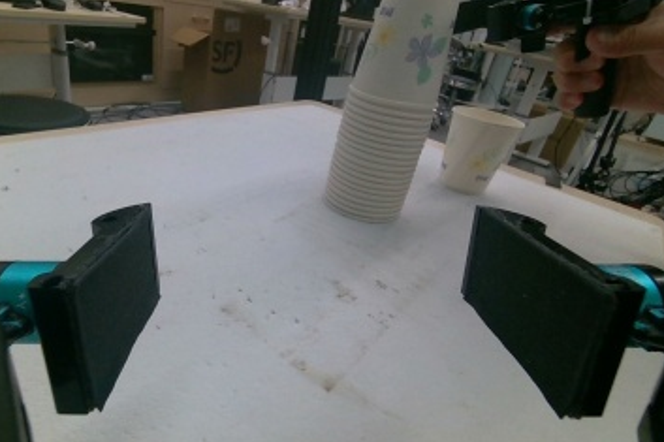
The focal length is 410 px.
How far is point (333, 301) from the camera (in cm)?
25.0
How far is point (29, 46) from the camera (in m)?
1.926
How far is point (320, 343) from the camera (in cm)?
21.8
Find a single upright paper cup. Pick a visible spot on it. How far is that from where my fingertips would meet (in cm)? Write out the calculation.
Where the fingertips would meet: pixel (309, 250), depth: about 11.4 cm
Single upright paper cup: pixel (478, 147), depth: about 42.2 cm
Forward = object depth - fingertip depth = 42.2 - 11.4 = 30.8 cm
Right of the fingertips: about 20.1 cm
Down from the fingertips: about -8.6 cm
Total distance = sqrt(forward^2 + right^2 + down^2) = sqrt(30.8^2 + 20.1^2 + (-8.6)^2) = 37.8 cm
